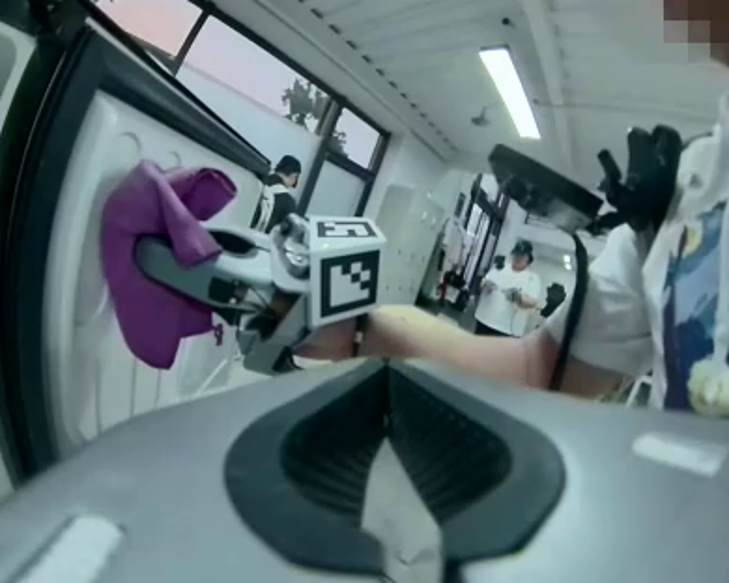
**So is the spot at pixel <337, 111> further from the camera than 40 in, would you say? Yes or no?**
Yes.

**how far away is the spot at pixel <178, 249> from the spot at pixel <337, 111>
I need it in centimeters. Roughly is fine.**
280 cm.

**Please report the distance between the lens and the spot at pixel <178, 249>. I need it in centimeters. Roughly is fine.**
16 cm.

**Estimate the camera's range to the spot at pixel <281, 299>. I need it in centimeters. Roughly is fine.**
20 cm.

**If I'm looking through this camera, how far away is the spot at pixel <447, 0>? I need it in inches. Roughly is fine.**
41 in.

